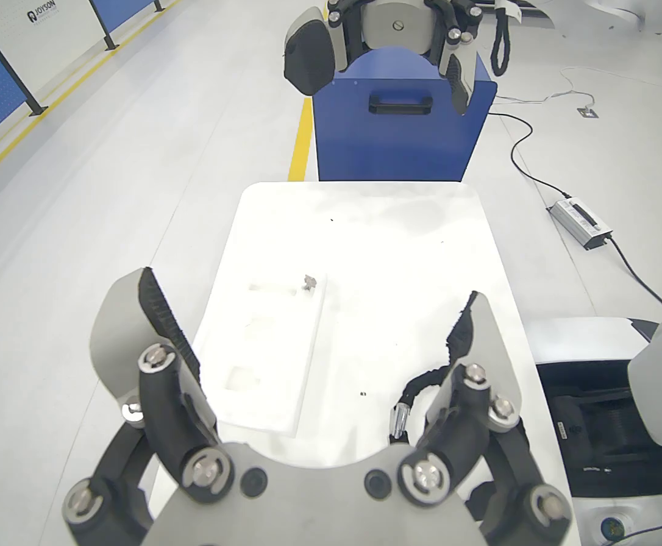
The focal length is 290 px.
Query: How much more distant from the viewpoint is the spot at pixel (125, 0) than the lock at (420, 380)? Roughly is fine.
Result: ~278 centimeters
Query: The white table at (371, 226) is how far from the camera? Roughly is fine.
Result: ~68 centimeters
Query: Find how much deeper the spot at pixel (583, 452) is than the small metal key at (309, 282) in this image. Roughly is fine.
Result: ~13 centimeters
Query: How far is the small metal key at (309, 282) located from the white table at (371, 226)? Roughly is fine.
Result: ~23 centimeters
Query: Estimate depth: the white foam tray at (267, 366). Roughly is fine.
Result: ~46 centimeters
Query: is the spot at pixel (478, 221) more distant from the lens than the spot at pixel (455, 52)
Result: yep
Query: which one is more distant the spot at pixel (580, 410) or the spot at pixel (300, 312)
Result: the spot at pixel (580, 410)
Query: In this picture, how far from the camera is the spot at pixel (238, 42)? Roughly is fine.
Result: ~293 centimeters
